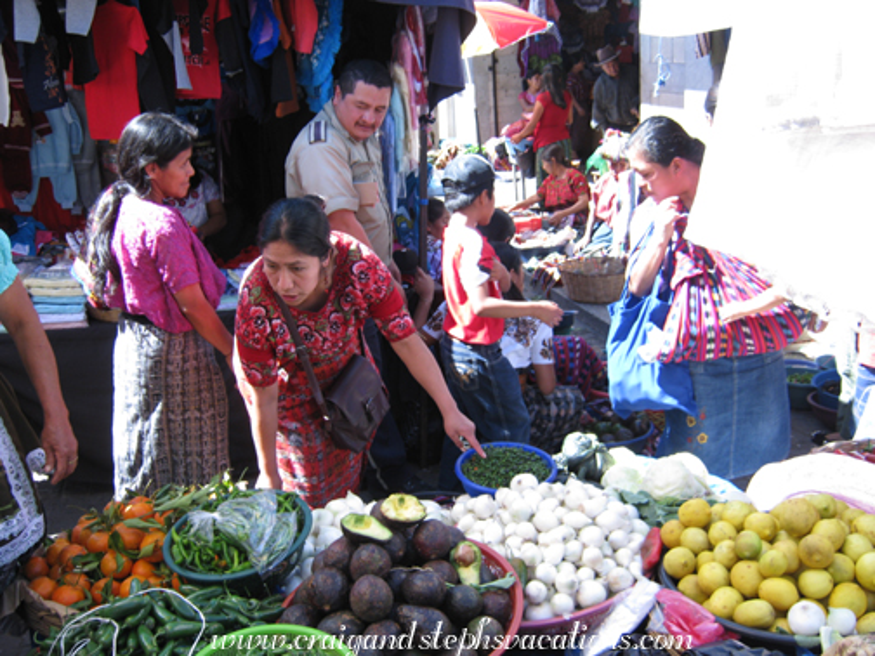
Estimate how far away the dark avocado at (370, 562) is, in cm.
148.7
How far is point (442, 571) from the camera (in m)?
1.548
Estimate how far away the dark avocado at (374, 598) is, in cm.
142.3
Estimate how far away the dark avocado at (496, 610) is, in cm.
154.0
